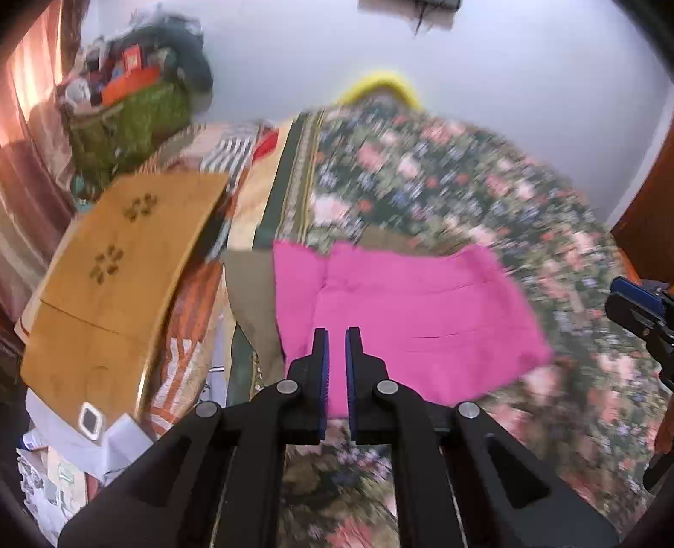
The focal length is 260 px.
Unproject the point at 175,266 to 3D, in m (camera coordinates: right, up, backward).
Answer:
(-0.229, 0.009, -0.321)

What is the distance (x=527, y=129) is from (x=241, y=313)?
1.588 meters

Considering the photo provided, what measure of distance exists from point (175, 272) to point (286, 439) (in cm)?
32.9

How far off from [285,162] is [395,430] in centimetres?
41.7

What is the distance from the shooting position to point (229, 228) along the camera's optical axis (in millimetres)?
435

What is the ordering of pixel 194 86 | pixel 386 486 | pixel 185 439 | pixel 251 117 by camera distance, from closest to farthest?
pixel 185 439 < pixel 386 486 < pixel 194 86 < pixel 251 117

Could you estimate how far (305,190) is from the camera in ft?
1.172

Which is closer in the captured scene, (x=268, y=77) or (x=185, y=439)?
(x=185, y=439)

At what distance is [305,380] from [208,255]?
368mm

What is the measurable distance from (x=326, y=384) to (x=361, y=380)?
0.042 feet

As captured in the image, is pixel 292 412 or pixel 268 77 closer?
pixel 292 412

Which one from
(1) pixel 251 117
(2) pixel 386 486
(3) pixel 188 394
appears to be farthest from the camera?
(1) pixel 251 117

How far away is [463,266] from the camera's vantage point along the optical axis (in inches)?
10.36

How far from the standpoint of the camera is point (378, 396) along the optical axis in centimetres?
7.2

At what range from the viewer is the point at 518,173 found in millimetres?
420

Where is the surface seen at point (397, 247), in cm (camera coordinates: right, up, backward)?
(7.2, 3.1, -30.5)

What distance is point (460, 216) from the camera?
0.398 metres

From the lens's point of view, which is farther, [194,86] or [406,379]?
[194,86]

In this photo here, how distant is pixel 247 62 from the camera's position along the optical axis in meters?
0.881

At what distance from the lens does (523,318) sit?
200 mm

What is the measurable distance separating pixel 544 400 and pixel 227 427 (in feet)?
0.849

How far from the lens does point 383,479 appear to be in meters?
0.188

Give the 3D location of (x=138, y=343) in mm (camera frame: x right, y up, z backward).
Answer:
(-248, -87, -250)
